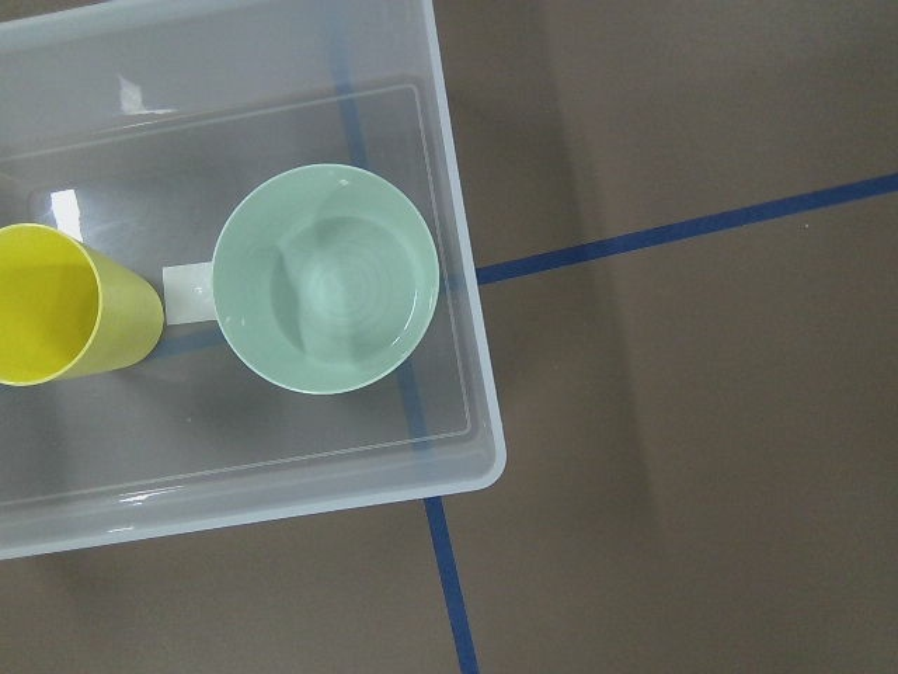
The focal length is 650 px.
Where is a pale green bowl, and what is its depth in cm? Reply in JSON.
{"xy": [326, 295], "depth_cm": 38.1}
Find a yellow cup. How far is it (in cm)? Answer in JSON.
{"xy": [56, 308], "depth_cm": 37.1}
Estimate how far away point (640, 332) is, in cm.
37.2
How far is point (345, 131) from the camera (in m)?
0.389
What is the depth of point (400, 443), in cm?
37.5
